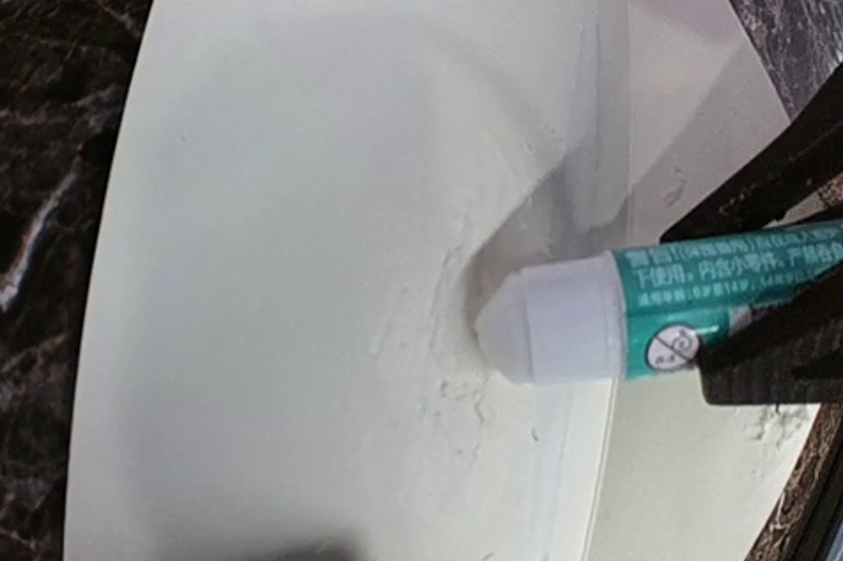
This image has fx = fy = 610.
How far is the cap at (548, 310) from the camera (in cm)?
10.1
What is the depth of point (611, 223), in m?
0.127
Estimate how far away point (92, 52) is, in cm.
8.2
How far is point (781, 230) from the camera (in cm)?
8.6
